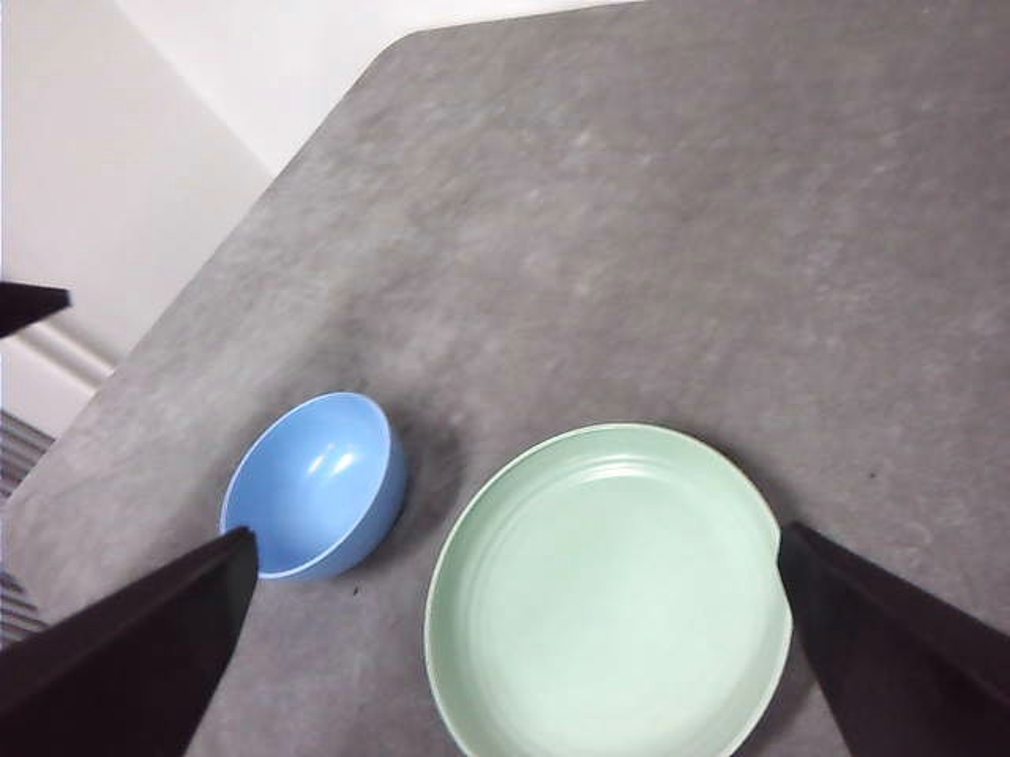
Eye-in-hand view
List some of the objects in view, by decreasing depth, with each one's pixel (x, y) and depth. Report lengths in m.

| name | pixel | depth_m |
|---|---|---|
| blue bowl | [324, 484] | 0.521 |
| light green plate | [611, 590] | 0.382 |

